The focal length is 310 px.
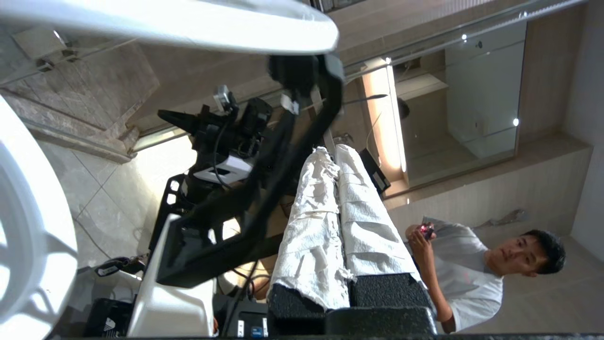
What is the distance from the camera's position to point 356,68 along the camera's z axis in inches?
47.19

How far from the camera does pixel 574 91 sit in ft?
5.59

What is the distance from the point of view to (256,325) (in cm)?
55.8

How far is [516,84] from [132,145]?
1.95 metres

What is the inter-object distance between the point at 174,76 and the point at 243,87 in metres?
0.67

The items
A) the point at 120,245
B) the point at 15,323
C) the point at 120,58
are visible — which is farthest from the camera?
the point at 120,58

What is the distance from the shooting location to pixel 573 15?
4.919ft

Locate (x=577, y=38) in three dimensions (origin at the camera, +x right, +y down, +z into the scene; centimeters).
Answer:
(136.9, -69.1, 155.5)

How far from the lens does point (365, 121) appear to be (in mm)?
1734

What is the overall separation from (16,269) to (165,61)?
1.53 m

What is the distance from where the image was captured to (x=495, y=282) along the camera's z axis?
50.21 inches

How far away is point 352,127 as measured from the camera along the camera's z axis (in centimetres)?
175.3

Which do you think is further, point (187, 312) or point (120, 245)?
point (120, 245)

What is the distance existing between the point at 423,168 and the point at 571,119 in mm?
850

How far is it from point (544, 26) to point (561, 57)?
21.8 cm

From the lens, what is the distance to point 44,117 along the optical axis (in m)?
0.86

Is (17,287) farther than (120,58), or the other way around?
(120,58)

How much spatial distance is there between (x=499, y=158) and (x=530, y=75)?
0.50 m

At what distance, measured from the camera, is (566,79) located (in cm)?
167.6

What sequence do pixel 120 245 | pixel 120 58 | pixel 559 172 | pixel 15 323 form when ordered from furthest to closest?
pixel 559 172 → pixel 120 58 → pixel 120 245 → pixel 15 323

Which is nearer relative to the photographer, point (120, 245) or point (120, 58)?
point (120, 245)

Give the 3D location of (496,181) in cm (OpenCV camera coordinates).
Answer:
(113.6, 3.9, 183.1)

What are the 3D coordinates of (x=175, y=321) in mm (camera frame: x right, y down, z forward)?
(-139, 157, 327)
